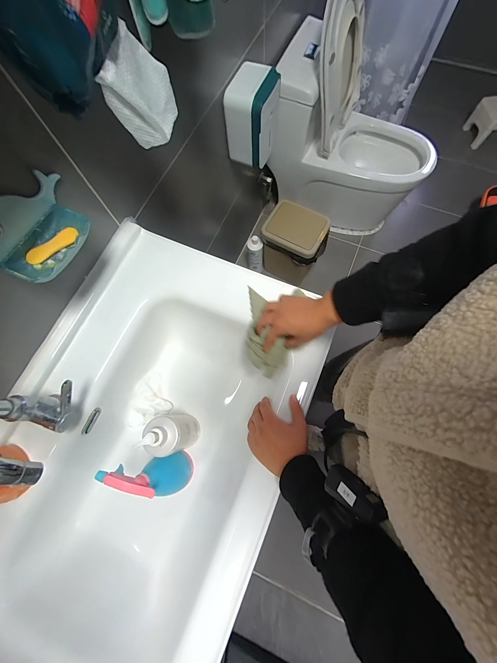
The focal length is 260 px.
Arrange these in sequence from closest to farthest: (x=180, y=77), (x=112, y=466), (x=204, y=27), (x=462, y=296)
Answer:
(x=462, y=296) → (x=204, y=27) → (x=112, y=466) → (x=180, y=77)

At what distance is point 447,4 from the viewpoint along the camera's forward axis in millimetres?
1022

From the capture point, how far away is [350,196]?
4.191ft

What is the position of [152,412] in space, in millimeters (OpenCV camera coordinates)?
(-218, 183, 595)

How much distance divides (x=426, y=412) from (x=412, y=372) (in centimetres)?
3.7

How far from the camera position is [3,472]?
261mm

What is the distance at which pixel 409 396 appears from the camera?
17.9 centimetres

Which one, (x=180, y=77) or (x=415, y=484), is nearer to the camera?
(x=415, y=484)

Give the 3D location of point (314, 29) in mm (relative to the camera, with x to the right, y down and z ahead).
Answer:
(265, -1211, 1053)

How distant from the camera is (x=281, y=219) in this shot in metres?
1.135

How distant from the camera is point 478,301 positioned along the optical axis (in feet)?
0.572

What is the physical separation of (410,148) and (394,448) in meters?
1.557

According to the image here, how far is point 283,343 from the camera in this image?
1.530ft

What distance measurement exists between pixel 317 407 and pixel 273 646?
2.793 feet

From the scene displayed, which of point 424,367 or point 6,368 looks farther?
point 6,368

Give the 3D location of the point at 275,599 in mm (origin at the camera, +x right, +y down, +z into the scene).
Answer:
(104, 1017, 996)

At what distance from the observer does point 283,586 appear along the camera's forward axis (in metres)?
1.017

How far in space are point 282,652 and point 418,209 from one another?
2.233 m

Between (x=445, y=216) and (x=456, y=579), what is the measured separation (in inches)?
80.08

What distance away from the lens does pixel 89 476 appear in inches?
22.45

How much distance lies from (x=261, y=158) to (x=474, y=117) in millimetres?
1786

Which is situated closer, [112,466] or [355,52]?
[112,466]

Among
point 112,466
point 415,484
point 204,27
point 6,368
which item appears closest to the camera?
point 415,484
